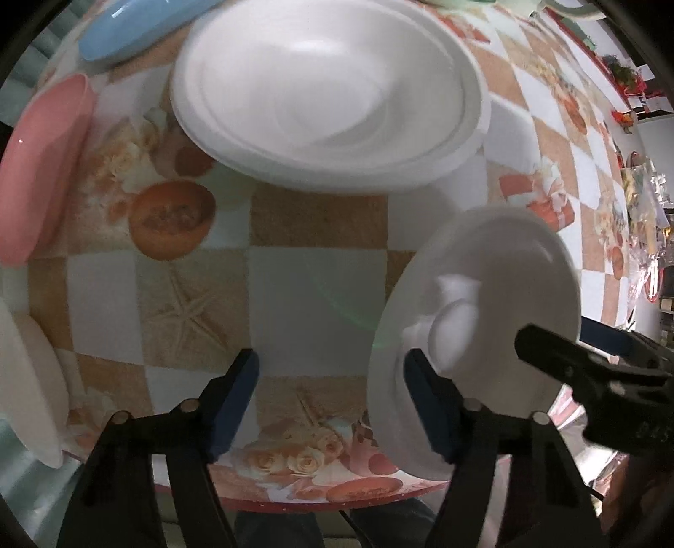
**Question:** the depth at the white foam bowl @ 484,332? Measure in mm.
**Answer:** The white foam bowl @ 484,332 sits about 120 millimeters away.

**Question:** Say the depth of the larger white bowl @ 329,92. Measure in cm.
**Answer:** About 9.7 centimeters from the camera.

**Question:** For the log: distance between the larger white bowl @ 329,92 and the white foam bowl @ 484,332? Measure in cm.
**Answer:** Just about 14.4 centimeters.

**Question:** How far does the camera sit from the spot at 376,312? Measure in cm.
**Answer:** The camera is 11.1 centimeters from the spot at 376,312.

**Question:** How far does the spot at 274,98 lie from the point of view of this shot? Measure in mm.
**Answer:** It's about 94 millimeters away.

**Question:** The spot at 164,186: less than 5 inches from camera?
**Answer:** yes

